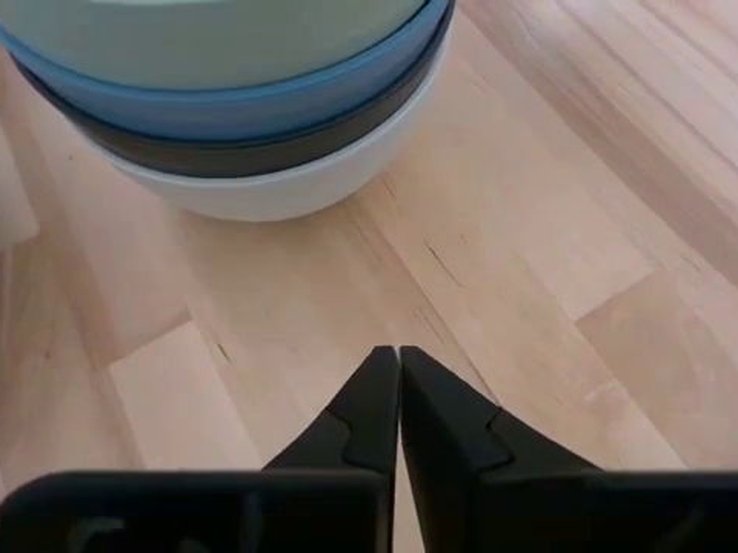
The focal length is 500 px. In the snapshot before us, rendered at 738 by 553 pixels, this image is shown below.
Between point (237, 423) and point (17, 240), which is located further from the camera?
point (17, 240)

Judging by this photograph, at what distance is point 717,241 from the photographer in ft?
0.74

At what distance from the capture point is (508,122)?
25.3 cm

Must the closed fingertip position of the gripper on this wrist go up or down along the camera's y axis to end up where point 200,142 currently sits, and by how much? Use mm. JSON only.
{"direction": "up", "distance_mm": 58}

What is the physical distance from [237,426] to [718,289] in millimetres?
211

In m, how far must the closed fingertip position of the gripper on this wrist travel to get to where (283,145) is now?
0.07

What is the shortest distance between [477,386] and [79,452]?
0.528 ft

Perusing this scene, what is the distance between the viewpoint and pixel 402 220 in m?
0.23

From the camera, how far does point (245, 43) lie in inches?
4.59

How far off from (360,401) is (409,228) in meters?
0.16

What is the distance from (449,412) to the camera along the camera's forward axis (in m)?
0.07

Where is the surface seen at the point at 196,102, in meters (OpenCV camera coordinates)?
(-0.045, -0.045, 0.128)

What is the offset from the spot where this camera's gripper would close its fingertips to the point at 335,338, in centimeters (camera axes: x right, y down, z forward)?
(-2.2, 0.7, 10.1)

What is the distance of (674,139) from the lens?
0.25m

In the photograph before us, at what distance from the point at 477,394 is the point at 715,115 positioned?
25.3cm

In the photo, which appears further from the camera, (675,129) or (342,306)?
(675,129)

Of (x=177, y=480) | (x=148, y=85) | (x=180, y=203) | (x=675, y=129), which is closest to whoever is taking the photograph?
(x=177, y=480)

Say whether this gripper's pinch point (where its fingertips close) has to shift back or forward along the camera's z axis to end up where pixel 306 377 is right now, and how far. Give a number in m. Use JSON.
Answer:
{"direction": "forward", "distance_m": 0.095}

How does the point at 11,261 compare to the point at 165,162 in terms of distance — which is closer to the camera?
the point at 165,162

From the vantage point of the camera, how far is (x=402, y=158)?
0.805 ft

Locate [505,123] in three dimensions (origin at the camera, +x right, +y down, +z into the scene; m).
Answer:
(0.068, -0.077, 0.253)

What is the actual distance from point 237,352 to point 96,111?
108 millimetres

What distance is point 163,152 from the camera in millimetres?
146

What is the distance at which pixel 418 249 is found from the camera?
226mm

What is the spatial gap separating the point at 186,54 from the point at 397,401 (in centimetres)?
9.5

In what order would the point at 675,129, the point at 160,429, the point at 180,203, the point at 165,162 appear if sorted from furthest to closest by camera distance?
the point at 675,129 → the point at 160,429 → the point at 180,203 → the point at 165,162

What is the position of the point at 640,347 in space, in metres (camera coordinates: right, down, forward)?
(0.112, 0.030, 0.208)
